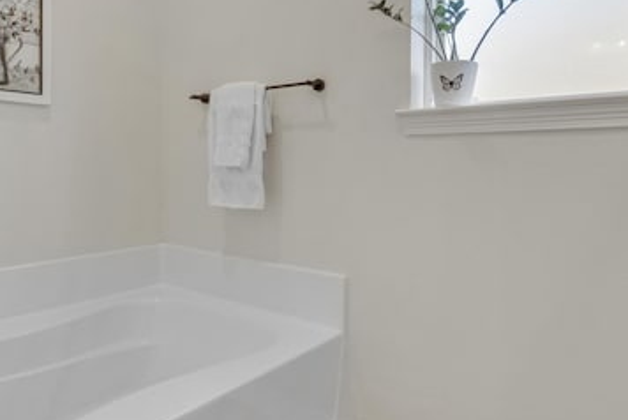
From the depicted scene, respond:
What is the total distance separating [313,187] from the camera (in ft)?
6.08

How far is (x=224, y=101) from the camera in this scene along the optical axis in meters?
1.91

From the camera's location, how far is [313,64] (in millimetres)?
1798

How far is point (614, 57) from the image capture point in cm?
138

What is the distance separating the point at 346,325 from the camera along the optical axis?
1.82 m

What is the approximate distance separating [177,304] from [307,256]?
645 millimetres

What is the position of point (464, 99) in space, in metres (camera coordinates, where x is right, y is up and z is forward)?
(0.44, 0.33, 1.50)

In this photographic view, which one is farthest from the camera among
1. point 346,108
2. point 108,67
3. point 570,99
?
point 108,67

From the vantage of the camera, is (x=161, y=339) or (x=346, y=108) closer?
(x=346, y=108)

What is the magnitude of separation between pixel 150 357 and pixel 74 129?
0.98m

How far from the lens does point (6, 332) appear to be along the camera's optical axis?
5.68 ft

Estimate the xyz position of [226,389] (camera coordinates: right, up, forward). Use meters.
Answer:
(-0.23, -0.45, 1.33)

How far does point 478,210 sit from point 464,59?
0.48 m

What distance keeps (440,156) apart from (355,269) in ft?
1.61

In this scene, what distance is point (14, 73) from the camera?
175 cm

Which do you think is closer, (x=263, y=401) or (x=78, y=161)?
(x=263, y=401)

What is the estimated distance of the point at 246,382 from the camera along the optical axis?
1.39 metres

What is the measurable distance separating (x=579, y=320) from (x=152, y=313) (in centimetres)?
158

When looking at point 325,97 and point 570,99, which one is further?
point 325,97

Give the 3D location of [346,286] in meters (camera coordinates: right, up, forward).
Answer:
(0.11, -0.26, 1.80)

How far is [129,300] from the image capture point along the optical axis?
7.00 feet

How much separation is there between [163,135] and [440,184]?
4.47ft

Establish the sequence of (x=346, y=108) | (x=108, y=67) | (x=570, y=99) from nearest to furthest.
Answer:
(x=570, y=99) < (x=346, y=108) < (x=108, y=67)
